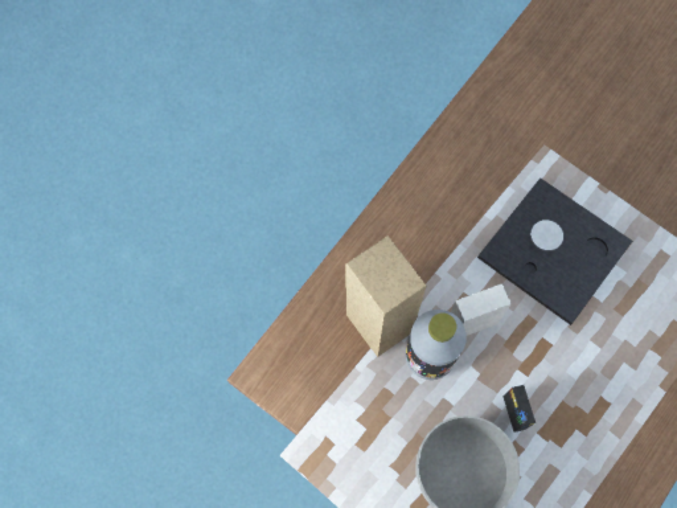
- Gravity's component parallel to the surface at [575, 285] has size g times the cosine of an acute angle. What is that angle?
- 90 deg
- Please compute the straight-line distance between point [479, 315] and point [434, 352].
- 0.08 metres
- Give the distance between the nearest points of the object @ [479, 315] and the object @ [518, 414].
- 0.09 metres
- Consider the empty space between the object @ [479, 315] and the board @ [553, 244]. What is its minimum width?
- 0.04 metres
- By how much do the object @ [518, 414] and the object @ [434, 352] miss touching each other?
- 0.07 metres
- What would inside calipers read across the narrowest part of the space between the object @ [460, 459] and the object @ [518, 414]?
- 0.02 metres
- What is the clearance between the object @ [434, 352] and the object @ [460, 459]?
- 0.06 metres
